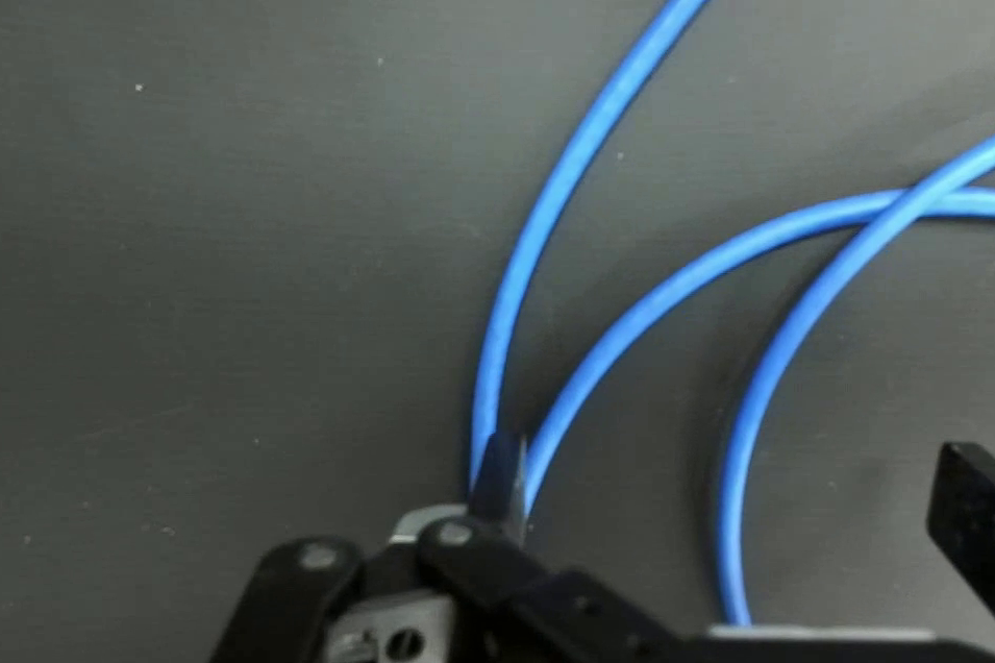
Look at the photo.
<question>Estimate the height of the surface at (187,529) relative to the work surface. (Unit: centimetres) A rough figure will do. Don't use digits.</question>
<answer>zero centimetres</answer>
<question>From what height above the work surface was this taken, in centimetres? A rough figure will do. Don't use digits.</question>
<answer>seventeen centimetres</answer>
